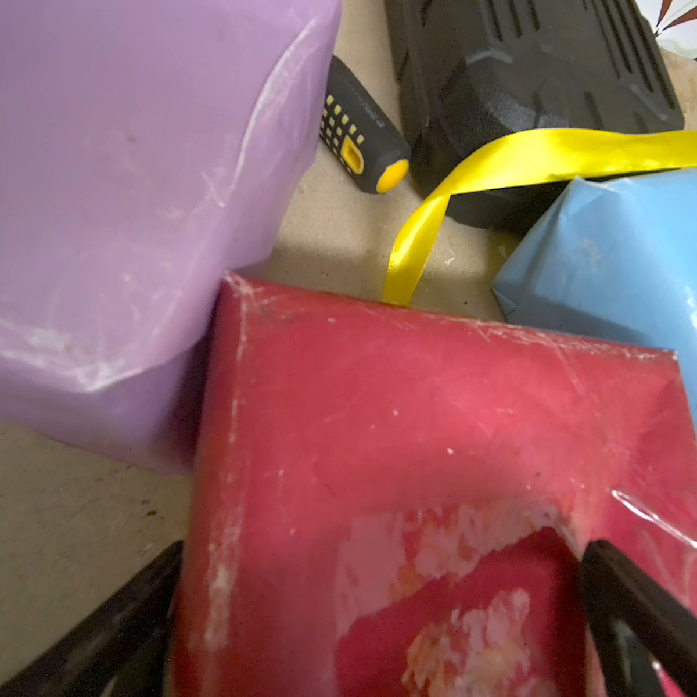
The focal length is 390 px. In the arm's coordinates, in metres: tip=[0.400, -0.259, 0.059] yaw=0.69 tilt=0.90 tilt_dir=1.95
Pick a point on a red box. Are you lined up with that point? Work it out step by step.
Red box: pixel (444, 421)
Where the gripper would land, going straight down: (394, 565)
Gap right in the picture ≈ 0.001 m
Gap up in the picture ≈ 0.028 m
Picture right, in the arm's axes = (cos(yaw), sin(yaw)) = (cos(0.69), sin(0.69)) = (0.771, 0.637)
Picture up, in the arm's axes = (-sin(yaw), cos(yaw)) = (-0.637, 0.771)
Move = gap right · picture right + gap up · picture up = 0.001 · (0.771, 0.637) + 0.028 · (-0.637, 0.771) = (-0.017, 0.022) m
New position = tip + move = (0.400, -0.259) + (-0.017, 0.022) = (0.383, -0.237) m
Distance to move = √((-0.017)² + 0.022²) = 0.028 m
Lined up (within 0.02 m)? 0.028 ≥ 0.02, so no
